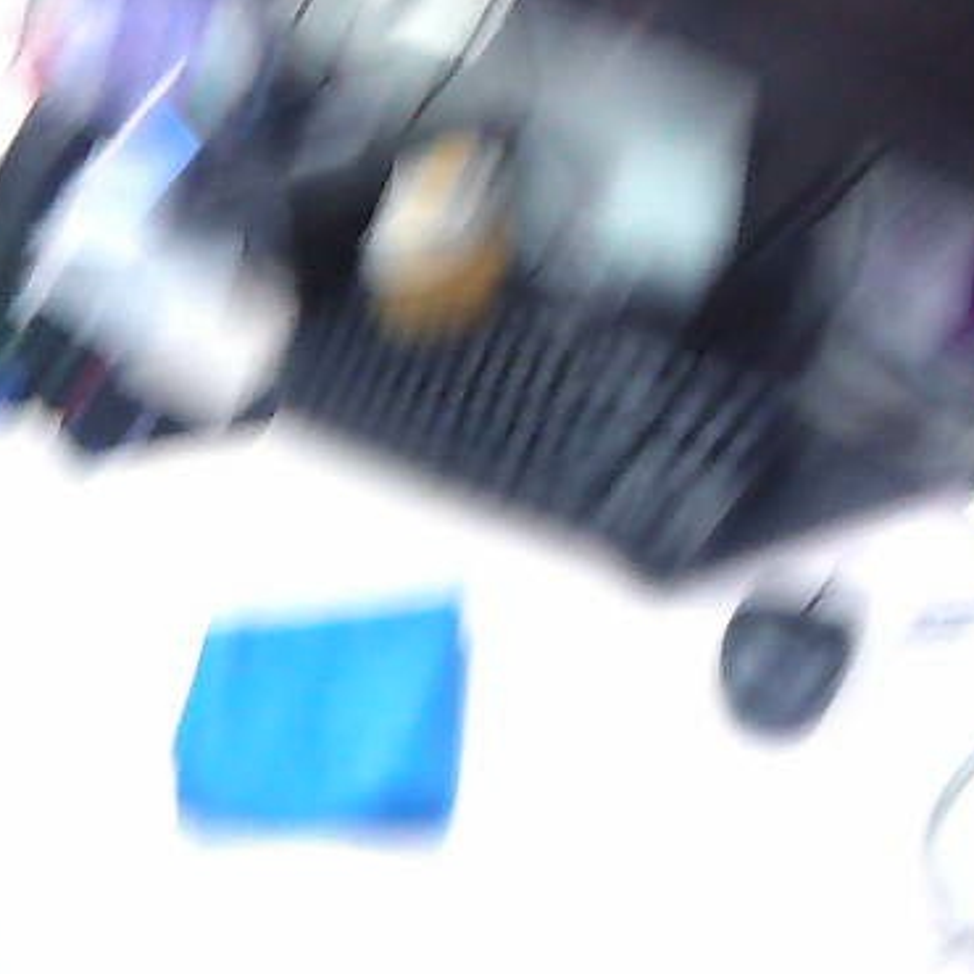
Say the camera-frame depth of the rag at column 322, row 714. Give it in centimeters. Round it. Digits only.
60
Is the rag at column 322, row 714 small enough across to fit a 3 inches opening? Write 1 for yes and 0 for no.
0
